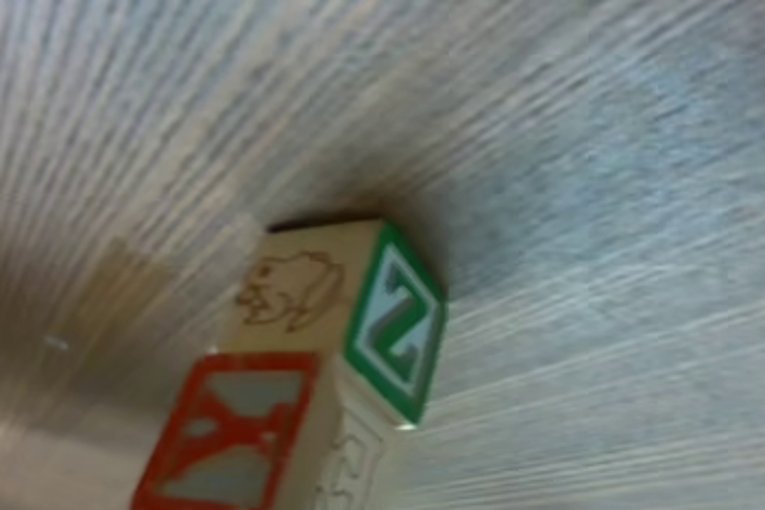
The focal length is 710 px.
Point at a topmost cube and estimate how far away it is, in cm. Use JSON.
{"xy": [341, 295], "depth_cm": 12.3}
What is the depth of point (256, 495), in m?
0.104
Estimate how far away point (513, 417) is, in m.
0.195
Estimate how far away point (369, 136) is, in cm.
11.5
